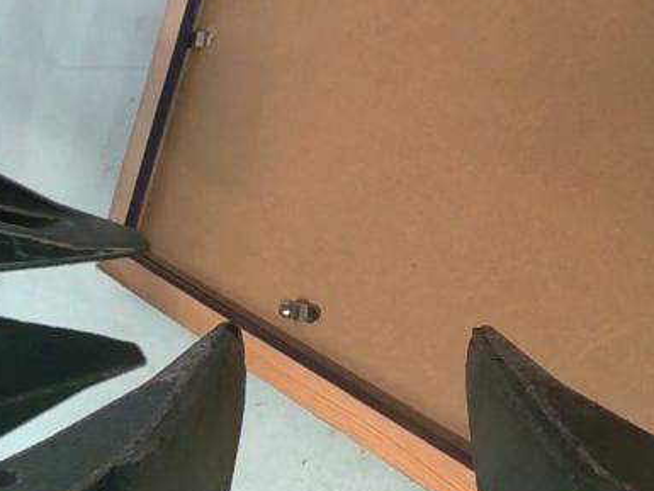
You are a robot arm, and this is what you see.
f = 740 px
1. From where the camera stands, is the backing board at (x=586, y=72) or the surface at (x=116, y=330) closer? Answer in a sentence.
Checking the backing board at (x=586, y=72) against the surface at (x=116, y=330), the one with less depth is the backing board at (x=586, y=72).
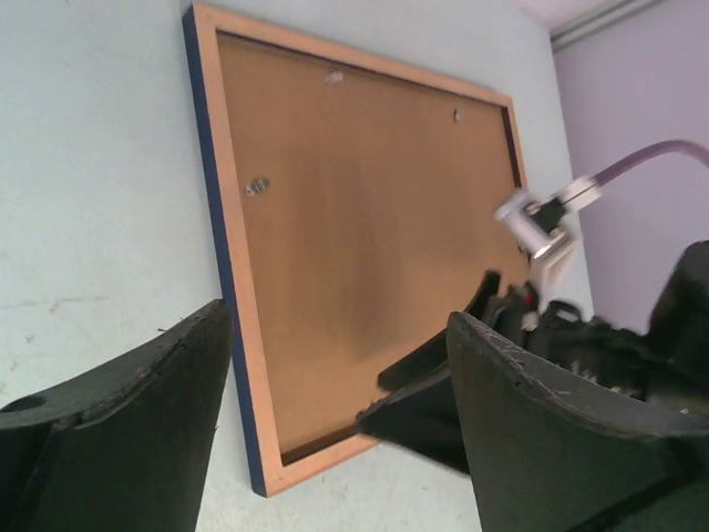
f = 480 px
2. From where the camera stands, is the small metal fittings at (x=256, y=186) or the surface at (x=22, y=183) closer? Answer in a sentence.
Checking the small metal fittings at (x=256, y=186) against the surface at (x=22, y=183), the one with less depth is the surface at (x=22, y=183).
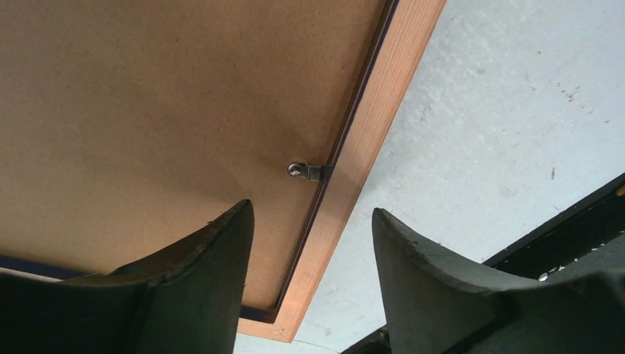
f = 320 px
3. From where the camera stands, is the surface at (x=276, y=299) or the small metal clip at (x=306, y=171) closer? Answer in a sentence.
Checking the surface at (x=276, y=299) against the small metal clip at (x=306, y=171), the one with less depth is the small metal clip at (x=306, y=171).
